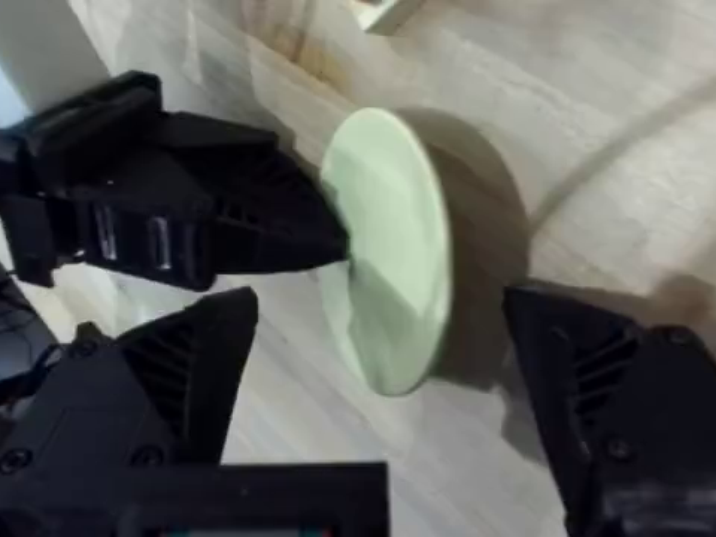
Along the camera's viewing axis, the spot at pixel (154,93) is 10 inches out.
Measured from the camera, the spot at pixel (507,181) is 8 inches away.
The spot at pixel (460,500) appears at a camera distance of 10 inches.
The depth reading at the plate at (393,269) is 8 inches.
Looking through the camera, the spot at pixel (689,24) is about 6 inches away.
